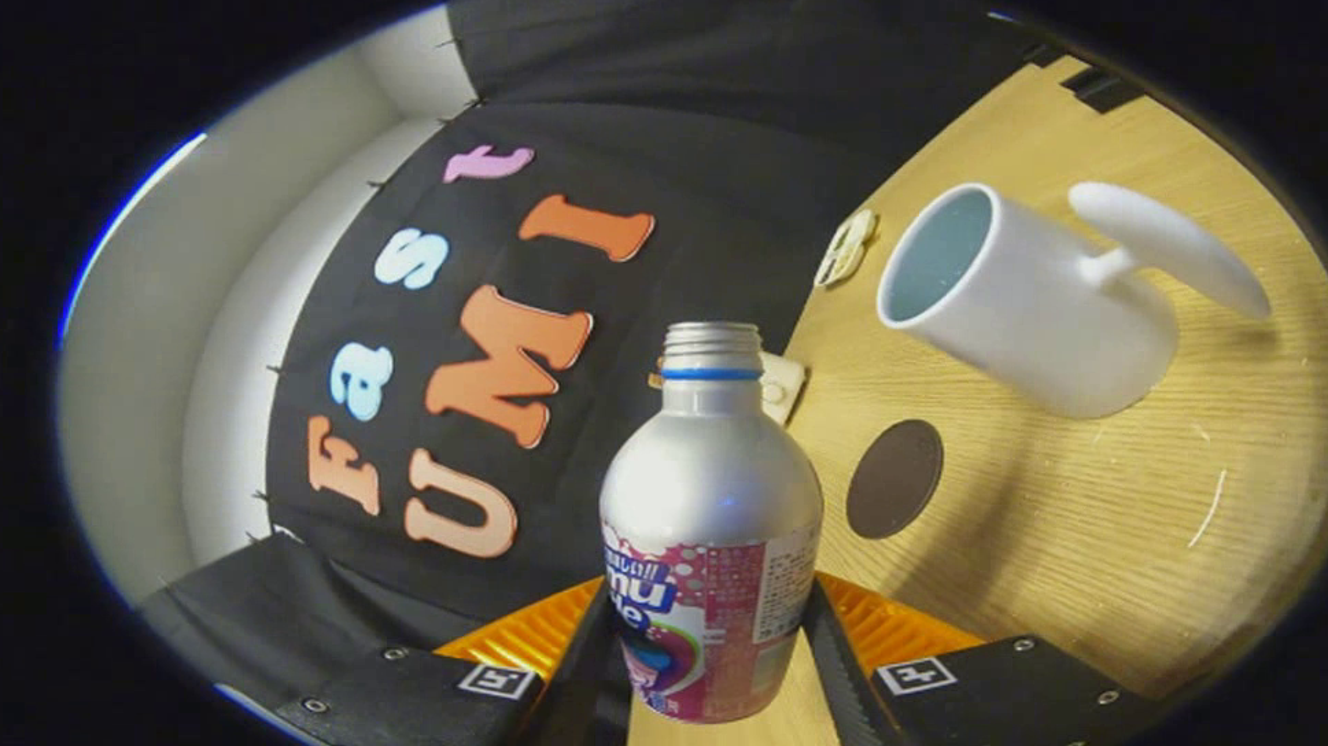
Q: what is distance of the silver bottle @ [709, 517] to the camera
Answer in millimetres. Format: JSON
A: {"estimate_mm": 100}
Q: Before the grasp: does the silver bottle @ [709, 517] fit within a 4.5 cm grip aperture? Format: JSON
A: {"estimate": false}
